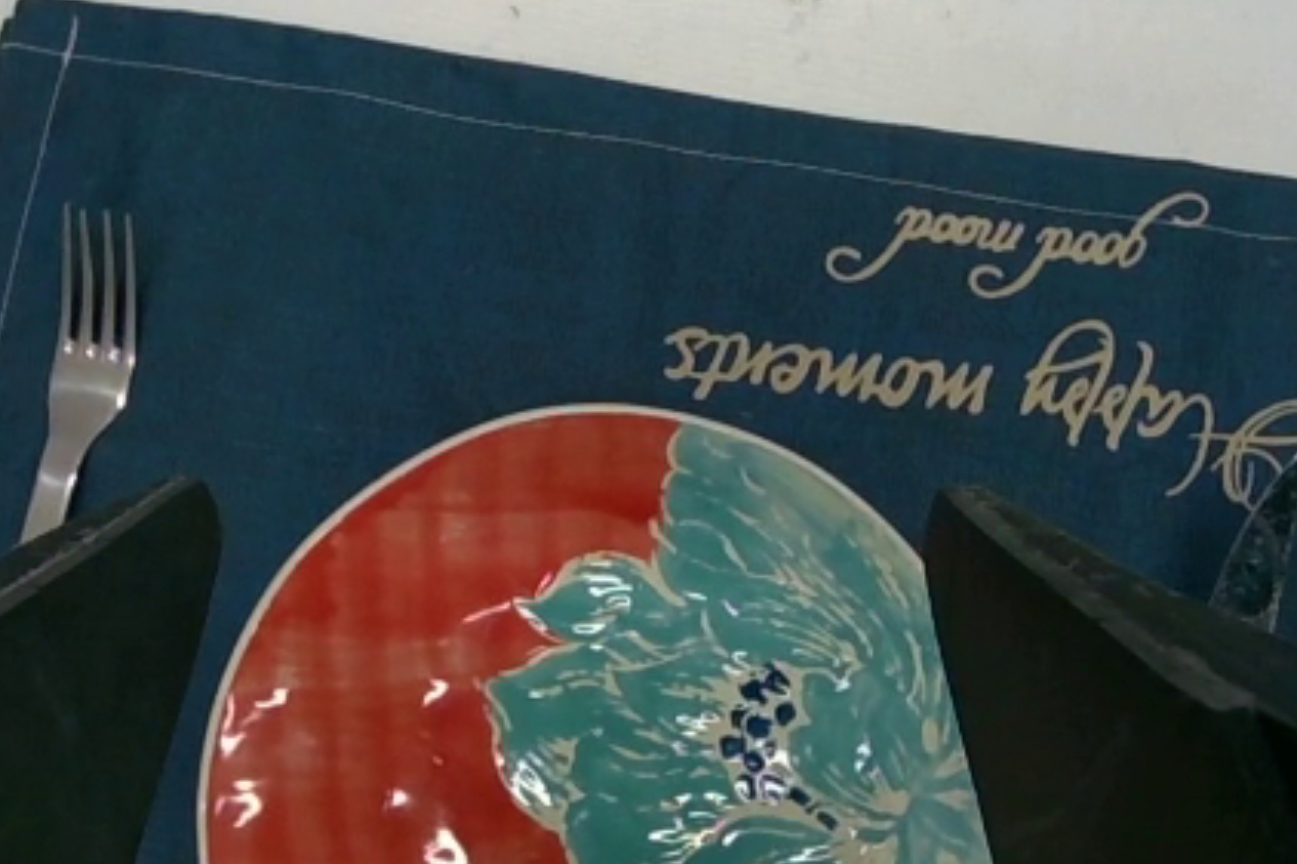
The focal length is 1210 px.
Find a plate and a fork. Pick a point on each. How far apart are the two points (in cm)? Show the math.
Plate: pixel (582, 794), depth ~ 32.9 cm
Fork: pixel (96, 321), depth ~ 35.8 cm
Offset in the image plane ~ 19.7 cm
Depth offset = 35.8 - 32.9 = 2.9 cm
Distance = sqrt(offset in the image plane**2 + depth offset**2) = sqrt(19.7**2 + 2.9**2) = 19.9 cm
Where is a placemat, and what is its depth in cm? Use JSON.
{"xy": [404, 244], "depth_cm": 36.2}
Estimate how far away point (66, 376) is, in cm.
35.6
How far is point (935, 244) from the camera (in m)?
0.361
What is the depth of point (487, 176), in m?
0.365
